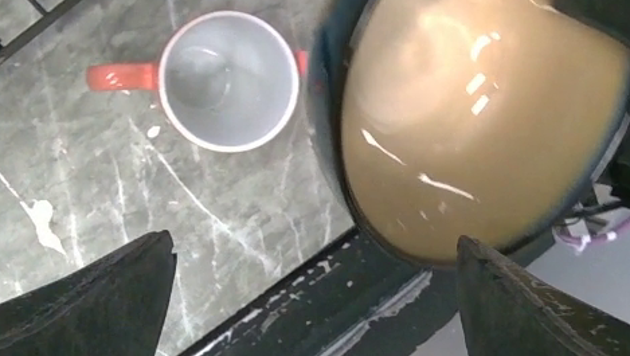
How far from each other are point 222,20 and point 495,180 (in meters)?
0.153

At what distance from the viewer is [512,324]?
3.96 inches

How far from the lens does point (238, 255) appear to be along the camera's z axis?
39.5cm

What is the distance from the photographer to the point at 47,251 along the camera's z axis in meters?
0.348

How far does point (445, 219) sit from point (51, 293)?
136 mm

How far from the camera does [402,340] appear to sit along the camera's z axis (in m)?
0.455

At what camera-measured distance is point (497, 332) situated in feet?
0.358

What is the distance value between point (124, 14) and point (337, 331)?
262 millimetres

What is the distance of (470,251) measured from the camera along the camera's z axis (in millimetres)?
132

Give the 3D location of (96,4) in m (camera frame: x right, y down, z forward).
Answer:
(-0.125, -0.099, 0.336)

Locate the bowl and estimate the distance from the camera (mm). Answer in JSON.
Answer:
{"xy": [480, 82], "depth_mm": 223}

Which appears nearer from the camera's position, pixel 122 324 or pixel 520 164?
pixel 122 324

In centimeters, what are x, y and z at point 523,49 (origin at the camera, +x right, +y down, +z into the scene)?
(7.8, -4.8, 21.3)

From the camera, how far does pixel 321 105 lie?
0.152 m

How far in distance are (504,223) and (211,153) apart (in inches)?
8.63

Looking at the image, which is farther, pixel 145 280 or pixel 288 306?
pixel 288 306

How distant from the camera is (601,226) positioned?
1.692 ft

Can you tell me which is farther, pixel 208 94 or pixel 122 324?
pixel 208 94
